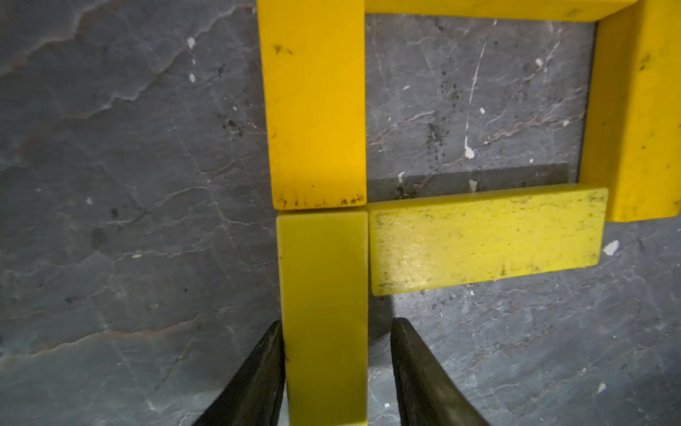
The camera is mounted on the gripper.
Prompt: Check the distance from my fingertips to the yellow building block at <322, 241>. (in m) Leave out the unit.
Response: 0.044

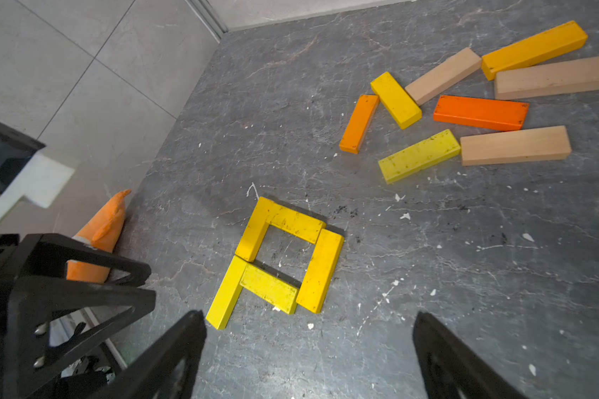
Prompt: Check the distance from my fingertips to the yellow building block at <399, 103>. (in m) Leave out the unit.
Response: 0.308

